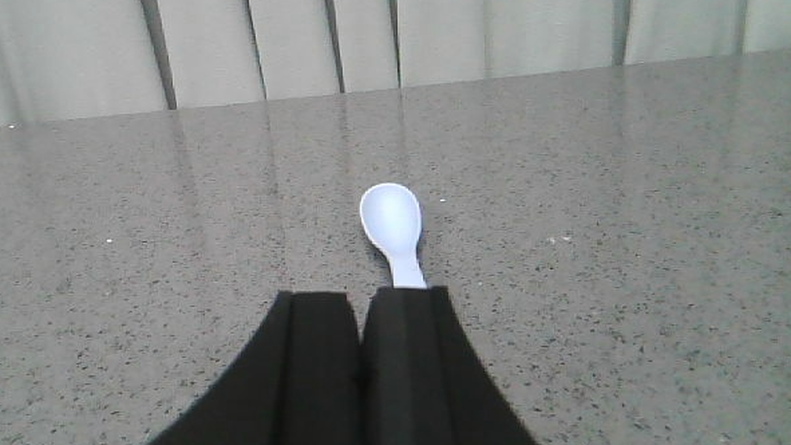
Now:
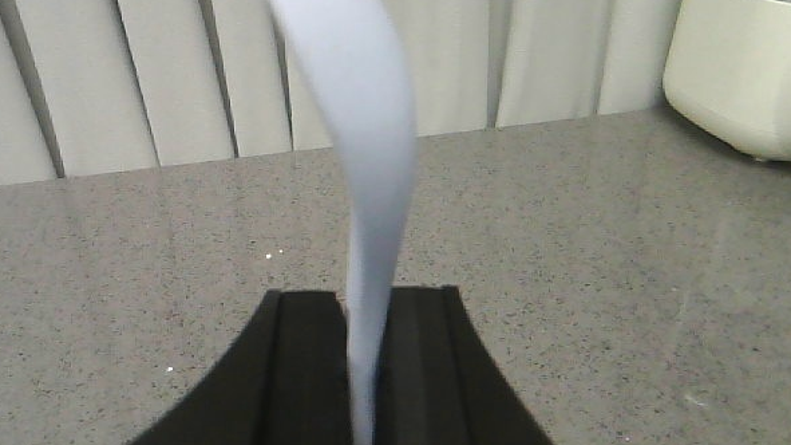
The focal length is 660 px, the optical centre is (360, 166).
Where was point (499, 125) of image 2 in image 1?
[627, 62]
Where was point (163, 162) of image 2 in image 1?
[270, 96]
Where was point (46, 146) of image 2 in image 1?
[160, 77]
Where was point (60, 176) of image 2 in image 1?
[172, 107]
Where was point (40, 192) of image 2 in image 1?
[151, 123]
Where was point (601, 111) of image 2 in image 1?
[746, 49]
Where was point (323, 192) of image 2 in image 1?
[432, 113]
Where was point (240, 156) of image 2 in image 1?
[346, 90]
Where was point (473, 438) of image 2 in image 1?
on the gripper
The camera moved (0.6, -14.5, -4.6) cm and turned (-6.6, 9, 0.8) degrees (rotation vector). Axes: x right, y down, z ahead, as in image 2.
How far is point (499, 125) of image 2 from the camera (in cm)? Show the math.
Same point in image 1: (627, 62)
Lens distortion: small
With the camera's turn undone = (627, 62) rotated by (6.6, -9, -0.8) degrees = (516, -14)
Shift in y = -14 - 125 = -139 px
Pixels from centre = -14 - 166 = -180 px
Depth = (focal length · move down - pixels from centre · move ahead) / shift = (660 · (-14.5) - (-180) · (-4.6)) / (-139) = (-9570 - 828) / (-139) = -10398 / (-139) = 74.8 cm
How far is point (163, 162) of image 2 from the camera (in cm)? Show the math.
Same point in image 1: (270, 96)
Lens distortion: small
With the camera's turn undone = (270, 96) rotated by (6.6, -9, -0.8) degrees = (157, 16)
Shift in y = 16 - 162 = -146 px
Pixels from centre = 16 - 166 = -150 px
Depth = (focal length · move down - pixels from centre · move ahead) / shift = (660 · (-14.5) - (-150) · (-4.6)) / (-146) = (-9570 - 690) / (-146) = -10260 / (-146) = 70.3 cm
